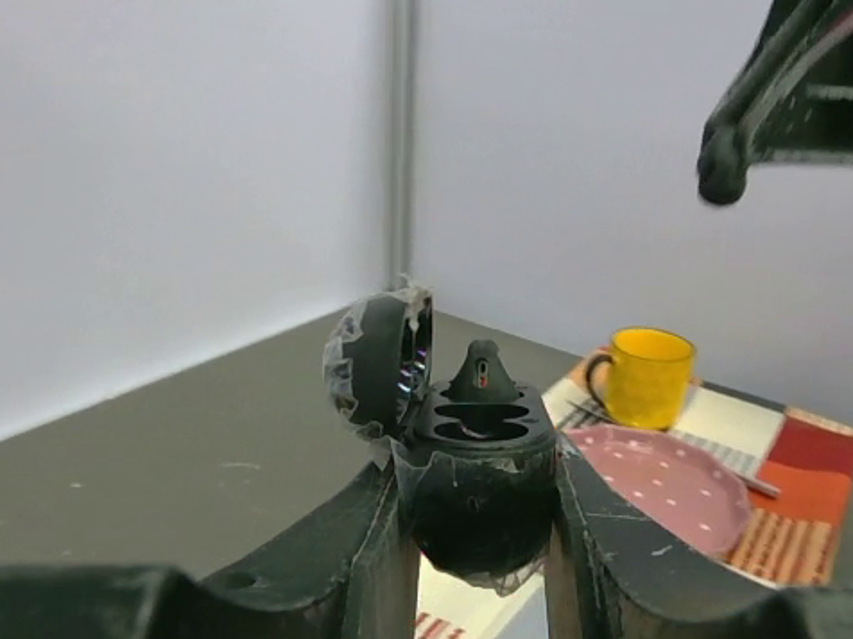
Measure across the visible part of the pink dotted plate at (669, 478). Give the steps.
Physical size ≈ 17.3 cm
Opposite edges: (595, 426), (743, 530)
Apparent size = √((743 − 595)² + (530 − 426)²) = 181 px
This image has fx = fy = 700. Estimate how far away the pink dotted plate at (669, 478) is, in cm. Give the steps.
Depth = focal length × physical size ÷ apparent size = 700 × 17.3 ÷ 181 = 66.9 cm
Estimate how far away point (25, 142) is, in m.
0.632
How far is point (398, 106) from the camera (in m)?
1.009
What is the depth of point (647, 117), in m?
0.831
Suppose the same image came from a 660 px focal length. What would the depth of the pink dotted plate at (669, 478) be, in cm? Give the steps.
Depth = focal length × physical size ÷ apparent size = 660 × 17.3 ÷ 181 = 63.1 cm
